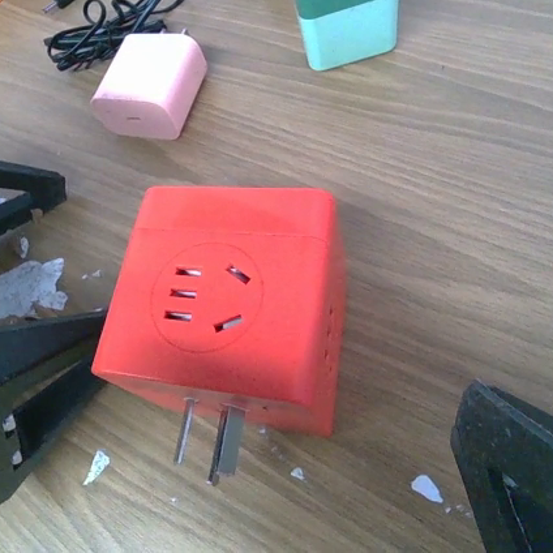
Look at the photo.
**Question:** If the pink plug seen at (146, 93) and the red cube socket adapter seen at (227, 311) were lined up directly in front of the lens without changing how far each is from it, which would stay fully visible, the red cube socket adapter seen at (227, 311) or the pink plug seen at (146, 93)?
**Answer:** the red cube socket adapter

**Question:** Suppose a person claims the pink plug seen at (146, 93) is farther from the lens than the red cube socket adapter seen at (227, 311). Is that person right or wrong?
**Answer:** right

